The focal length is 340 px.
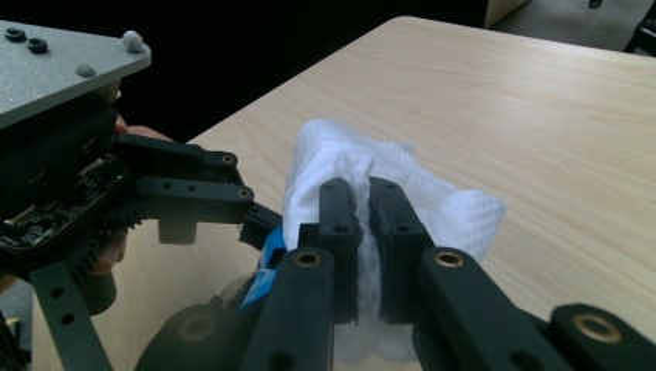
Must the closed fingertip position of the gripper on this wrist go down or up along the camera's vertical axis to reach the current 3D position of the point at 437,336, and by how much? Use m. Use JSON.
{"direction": "down", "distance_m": 0.023}

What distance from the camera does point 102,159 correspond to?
134 mm

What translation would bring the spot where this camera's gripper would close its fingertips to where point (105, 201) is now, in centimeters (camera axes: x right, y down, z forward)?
(-9.6, 0.0, 1.8)

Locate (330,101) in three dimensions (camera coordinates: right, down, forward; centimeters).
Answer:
(0.4, -10.6, 42.4)

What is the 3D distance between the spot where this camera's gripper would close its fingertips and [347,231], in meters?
0.03

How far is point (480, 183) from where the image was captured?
277 mm

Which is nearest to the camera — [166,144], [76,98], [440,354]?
[440,354]

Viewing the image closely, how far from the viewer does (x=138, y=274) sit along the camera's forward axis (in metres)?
0.31

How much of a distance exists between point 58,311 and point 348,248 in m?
0.10

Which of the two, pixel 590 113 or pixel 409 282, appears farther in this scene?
pixel 590 113

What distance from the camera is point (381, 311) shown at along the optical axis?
0.266 ft

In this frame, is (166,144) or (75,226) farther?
(166,144)

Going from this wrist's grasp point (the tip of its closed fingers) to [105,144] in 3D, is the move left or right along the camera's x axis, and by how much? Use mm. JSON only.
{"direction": "left", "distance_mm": 92}

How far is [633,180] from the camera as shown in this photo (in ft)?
0.80

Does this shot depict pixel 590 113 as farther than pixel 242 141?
No

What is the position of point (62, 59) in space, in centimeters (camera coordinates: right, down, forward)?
(-7.6, -3.6, 9.6)

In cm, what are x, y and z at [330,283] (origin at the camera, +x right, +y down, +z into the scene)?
(0.1, 1.8, 6.3)

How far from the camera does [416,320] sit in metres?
0.07

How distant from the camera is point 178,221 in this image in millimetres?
162

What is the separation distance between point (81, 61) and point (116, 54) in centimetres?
1.0

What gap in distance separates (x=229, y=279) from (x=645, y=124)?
364mm

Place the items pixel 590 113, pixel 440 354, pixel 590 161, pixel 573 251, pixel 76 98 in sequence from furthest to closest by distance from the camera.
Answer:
pixel 590 113 > pixel 590 161 > pixel 573 251 > pixel 76 98 > pixel 440 354

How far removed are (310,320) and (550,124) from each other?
1.080 feet

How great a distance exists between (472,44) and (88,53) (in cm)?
44.0

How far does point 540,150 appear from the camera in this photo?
0.28 metres

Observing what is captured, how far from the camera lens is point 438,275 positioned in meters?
0.06

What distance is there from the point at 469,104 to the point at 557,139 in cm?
9.2
